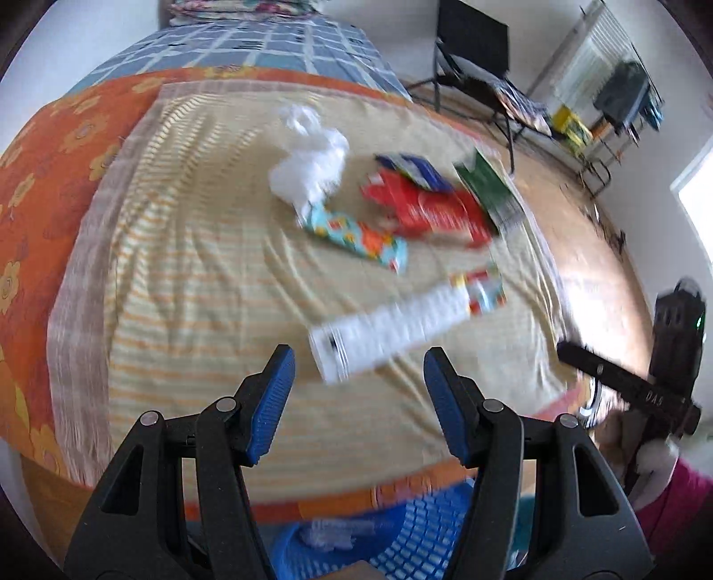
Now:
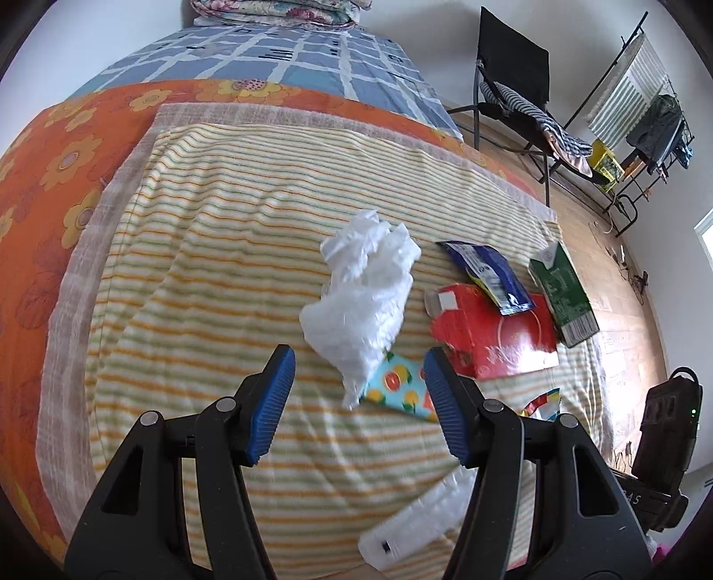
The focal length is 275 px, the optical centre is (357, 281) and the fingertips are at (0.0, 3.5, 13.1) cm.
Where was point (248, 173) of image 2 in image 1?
[234, 120]
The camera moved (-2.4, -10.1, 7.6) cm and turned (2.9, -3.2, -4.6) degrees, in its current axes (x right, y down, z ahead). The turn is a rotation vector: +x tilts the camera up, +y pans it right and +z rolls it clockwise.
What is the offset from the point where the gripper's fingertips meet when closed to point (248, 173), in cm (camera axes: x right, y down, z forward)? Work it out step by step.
Same point in image 1: (234, 120)
Lens distortion: too large to triangulate
Depth by eye ≈ 21.5 cm
Right of the camera ≈ -9.6 cm
Down from the camera ≈ -9.5 cm
Offset = (right, down, depth) − fingertips = (-9.6, -9.5, 21.5) − (0.0, 3.5, 13.1) = (-9.6, -13.0, 8.4) cm
Between the fingers? no
